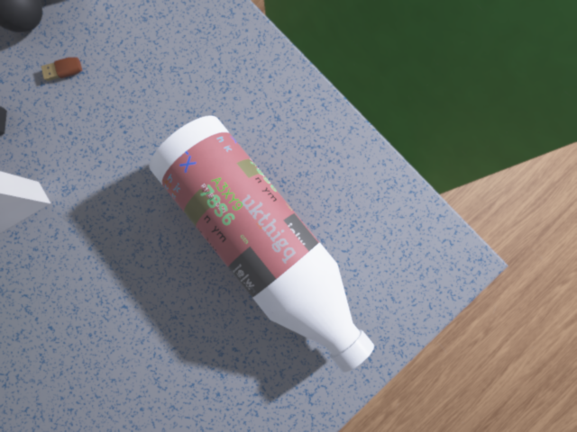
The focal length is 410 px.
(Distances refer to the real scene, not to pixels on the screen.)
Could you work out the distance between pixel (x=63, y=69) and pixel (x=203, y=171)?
about 0.17 meters
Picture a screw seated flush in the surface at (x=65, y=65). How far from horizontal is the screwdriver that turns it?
about 89 deg
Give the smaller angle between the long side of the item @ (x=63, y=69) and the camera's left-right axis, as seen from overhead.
about 16 deg
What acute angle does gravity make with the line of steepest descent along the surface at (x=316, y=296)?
about 63 deg
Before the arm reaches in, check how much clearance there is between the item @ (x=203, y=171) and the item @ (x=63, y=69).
about 0.12 meters
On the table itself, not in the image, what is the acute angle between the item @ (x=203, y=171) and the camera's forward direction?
about 37 deg
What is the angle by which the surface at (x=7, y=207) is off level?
about 90 deg
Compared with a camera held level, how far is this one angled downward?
about 85 deg
